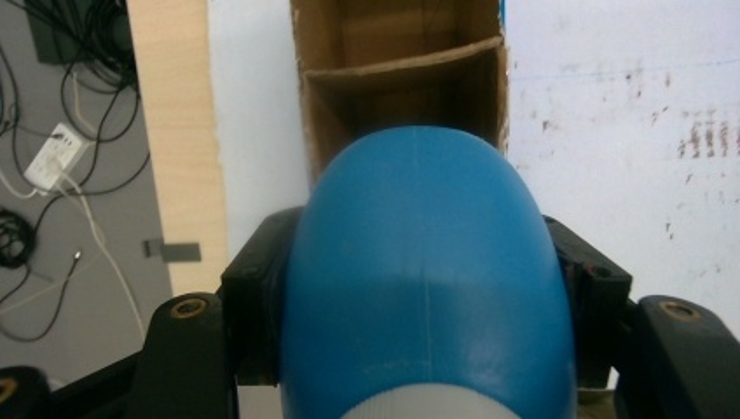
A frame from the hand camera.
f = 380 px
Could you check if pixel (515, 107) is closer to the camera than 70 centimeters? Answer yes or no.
Yes

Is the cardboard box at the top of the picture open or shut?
Open at the top

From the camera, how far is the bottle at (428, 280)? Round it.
About 6 centimeters

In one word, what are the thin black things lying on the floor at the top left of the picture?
Cables

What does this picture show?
A robot gripper holds a smooth, rounded blue object in front of an open cardboard box with compartments, on a table with cables on the floor to the left.

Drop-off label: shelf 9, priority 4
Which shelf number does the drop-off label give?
The label gives shelf 9.

